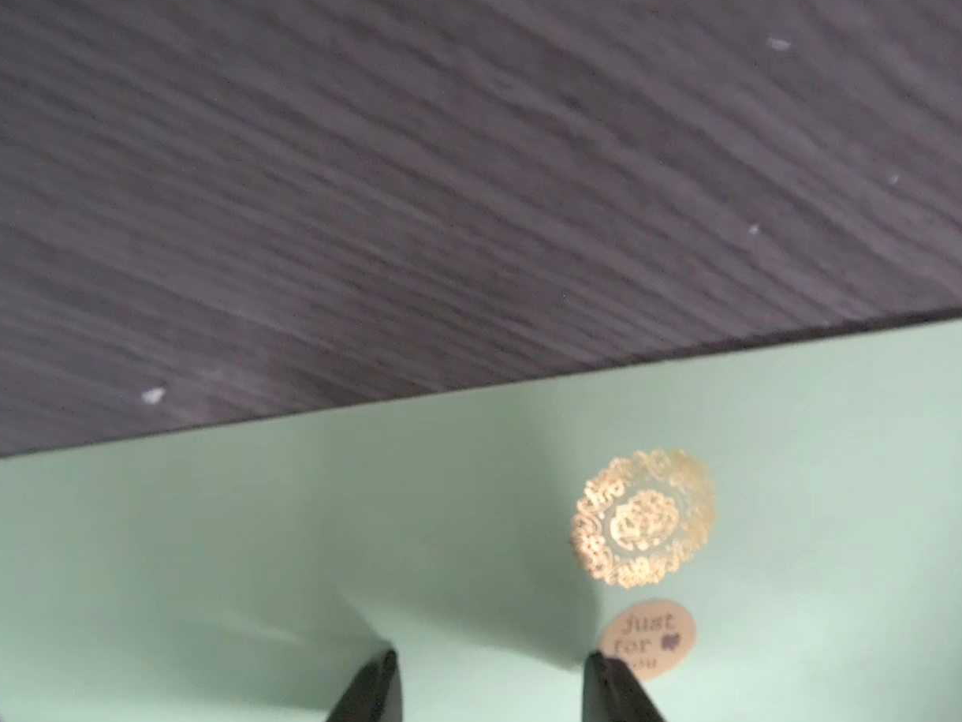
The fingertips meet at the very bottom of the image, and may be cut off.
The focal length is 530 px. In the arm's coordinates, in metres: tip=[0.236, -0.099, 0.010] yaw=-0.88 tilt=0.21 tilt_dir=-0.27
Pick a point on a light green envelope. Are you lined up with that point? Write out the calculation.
Light green envelope: pixel (166, 586)
Going straight down, the gripper lands at: (478, 690)
Offset right in the picture ~ -0.047 m
Offset up in the picture ~ 0.027 m
Picture right, in the arm's axes = (cos(yaw), sin(yaw)) = (cos(-0.88), sin(-0.88)) = (0.637, -0.771)
Picture up, in the arm's axes = (-sin(yaw), cos(yaw)) = (0.771, 0.637)
Move = offset right * picture right + offset up * picture up = -0.047 * (0.637, -0.771) + 0.027 * (0.771, 0.637) = (-0.009, 0.053) m
Target = tip + move = (0.236, -0.099) + (-0.009, 0.053) = (0.227, -0.046) m
Distance to move = sqrt((-0.009)**2 + 0.053**2) = 0.054 m
Lined up (within 0.02 m)? 0.054 >= 0.02, so no
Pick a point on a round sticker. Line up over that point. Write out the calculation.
Round sticker: pixel (650, 636)
Going straight down, the gripper lands at: (478, 690)
Offset right in the picture ~ 0.032 m
Offset up in the picture ~ 0.007 m
Picture right, in the arm's axes = (cos(yaw), sin(yaw)) = (cos(-0.88), sin(-0.88)) = (0.637, -0.771)
Picture up, in the arm's axes = (-sin(yaw), cos(yaw)) = (0.771, 0.637)
Move = offset right * picture right + offset up * picture up = 0.032 * (0.637, -0.771) + 0.007 * (0.771, 0.637) = (0.026, -0.020) m
Target = tip + move = (0.236, -0.099) + (0.026, -0.020) = (0.262, -0.119) m
Distance to move = sqrt(0.026**2 + (-0.020)**2) = 0.033 m
Lined up already (within 0.02 m)? 0.033 >= 0.02, so no
